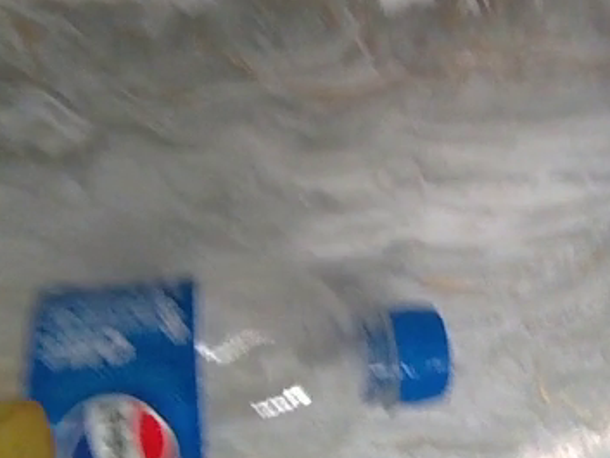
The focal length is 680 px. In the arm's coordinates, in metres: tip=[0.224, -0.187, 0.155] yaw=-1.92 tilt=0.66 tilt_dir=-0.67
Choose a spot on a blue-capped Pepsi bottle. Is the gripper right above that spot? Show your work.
Blue-capped Pepsi bottle: at (232, 377)
Spot straight below the gripper: (287, 354)
Offset right in the image ≈ -0.019 m
Offset up in the image ≈ -0.007 m
Image right, in the arm's axes = (cos(yaw), sin(yaw)) = (cos(-1.92), sin(-1.92)) = (-0.342, -0.940)
Image up, in the arm's axes = (-sin(yaw), cos(yaw)) = (0.940, -0.342)
Move = offset right × image right + offset up × image up = -0.019 × (-0.342, -0.940) + (-0.007) × (0.940, -0.342) = (0.000, 0.020) m
Goal = tip + move = (0.224, -0.187) + (0.000, 0.020) = (0.224, -0.167) m
Distance to move = √(0.000² + 0.020²) = 0.02000 m
Lined up (within 0.02 m)? 0.02000 ≥ 0.02, so no
